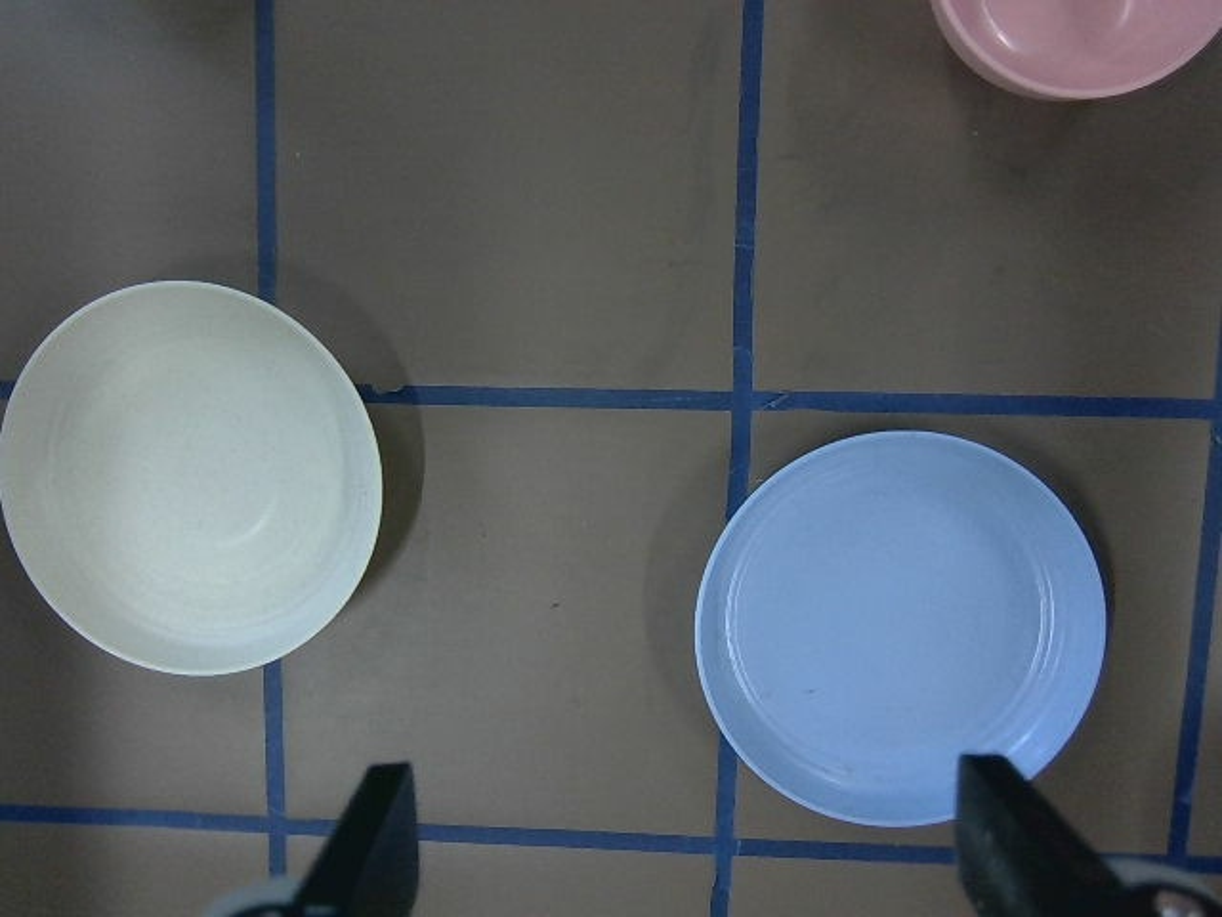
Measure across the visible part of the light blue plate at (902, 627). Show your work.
Real span ≈ 20.3 cm
Opposite edges: (714, 720), (1083, 532)
Apparent span = sqrt((1083 - 714)^2 + (720 - 532)^2) = 414 px
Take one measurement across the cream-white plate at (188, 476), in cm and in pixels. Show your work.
Real span ≈ 20.2 cm
Opposite edges: (191, 281), (191, 675)
Apparent span = 675 - 281 = 394 px
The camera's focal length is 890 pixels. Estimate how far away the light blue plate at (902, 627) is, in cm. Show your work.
Distance = focal length * real span / apparent span = 890 * 20.3 / 414 = 43.6 cm
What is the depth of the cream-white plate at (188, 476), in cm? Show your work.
Distance = focal length * real span / apparent span = 890 * 20.2 / 394 = 45.6 cm
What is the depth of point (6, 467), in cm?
45.4
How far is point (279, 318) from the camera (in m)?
0.43
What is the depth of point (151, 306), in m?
0.44
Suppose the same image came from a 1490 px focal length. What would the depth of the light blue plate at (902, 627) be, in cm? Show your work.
Distance = focal length * real span / apparent span = 1490 * 20.3 / 414 = 73.1 cm
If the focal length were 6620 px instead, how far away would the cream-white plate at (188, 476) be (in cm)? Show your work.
Distance = focal length * real span / apparent span = 6620 * 20.2 / 394 = 339.4 cm
